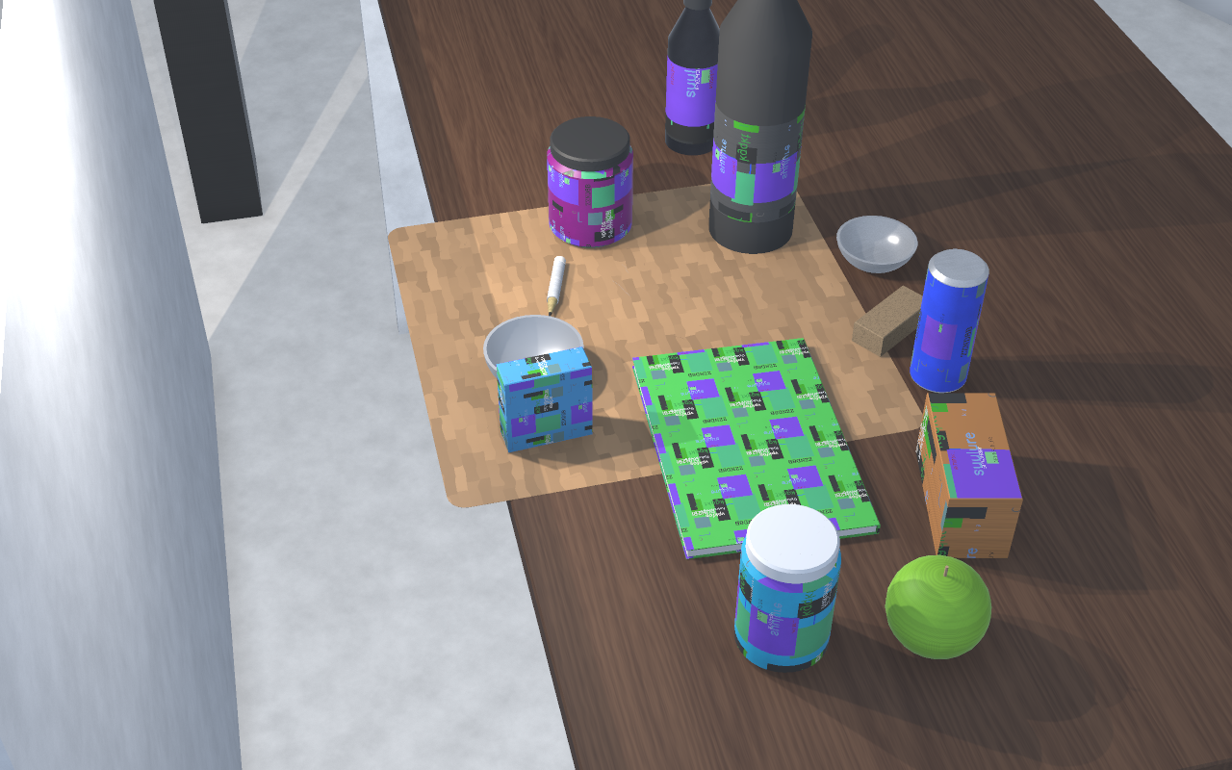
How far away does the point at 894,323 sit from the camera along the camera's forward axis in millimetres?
1494

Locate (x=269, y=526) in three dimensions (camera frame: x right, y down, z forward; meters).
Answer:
(-0.526, 0.215, 2.379)

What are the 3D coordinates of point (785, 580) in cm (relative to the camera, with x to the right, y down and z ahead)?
(12.4, 14.3, 114.8)

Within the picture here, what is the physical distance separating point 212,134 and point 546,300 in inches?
57.70

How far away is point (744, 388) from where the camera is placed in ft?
4.74

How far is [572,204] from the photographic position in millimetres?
1580

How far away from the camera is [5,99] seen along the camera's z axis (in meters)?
1.18

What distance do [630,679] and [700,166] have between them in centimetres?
69.7

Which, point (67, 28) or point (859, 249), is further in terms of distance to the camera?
point (859, 249)

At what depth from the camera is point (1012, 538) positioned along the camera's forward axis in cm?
129.3

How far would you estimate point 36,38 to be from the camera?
1300 millimetres

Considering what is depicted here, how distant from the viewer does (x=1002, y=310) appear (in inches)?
60.98

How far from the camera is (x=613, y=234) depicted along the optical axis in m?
1.61

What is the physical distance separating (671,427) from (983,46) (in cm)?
79.2

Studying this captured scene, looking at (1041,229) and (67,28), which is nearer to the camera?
(67,28)

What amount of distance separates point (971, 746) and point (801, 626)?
0.509ft

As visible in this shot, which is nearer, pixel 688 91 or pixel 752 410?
pixel 752 410
